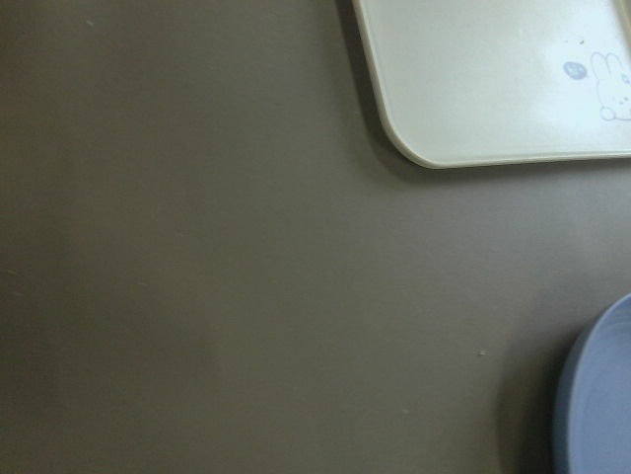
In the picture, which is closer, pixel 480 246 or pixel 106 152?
pixel 106 152

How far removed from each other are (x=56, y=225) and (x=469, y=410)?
0.796ft

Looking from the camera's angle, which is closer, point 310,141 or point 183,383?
point 183,383

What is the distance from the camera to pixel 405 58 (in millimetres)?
306

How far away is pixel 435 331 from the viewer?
0.896ft

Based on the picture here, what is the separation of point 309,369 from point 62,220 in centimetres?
13.9

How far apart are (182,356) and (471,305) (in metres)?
0.18

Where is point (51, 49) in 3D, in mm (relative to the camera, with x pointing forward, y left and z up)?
(222, 128, 92)

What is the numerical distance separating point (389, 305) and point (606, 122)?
26.1cm

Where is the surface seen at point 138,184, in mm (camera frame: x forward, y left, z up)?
(225, 87, 27)

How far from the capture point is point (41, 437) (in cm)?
19.0

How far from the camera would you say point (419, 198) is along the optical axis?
0.29 meters

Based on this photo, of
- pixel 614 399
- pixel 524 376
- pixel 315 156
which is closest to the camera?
pixel 315 156

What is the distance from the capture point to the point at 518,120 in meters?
0.33

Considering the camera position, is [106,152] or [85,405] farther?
[106,152]

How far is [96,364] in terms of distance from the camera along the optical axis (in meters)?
0.20

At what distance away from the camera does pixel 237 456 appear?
8.52 inches

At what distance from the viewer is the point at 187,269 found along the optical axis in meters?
0.23

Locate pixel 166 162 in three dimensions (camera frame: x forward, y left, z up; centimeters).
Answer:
(23.2, 7.6, 3.9)

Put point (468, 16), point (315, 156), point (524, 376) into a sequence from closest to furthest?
point (315, 156) < point (524, 376) < point (468, 16)

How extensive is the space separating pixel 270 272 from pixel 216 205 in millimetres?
44

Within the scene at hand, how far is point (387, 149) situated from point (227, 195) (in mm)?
108

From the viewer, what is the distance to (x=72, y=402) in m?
0.20
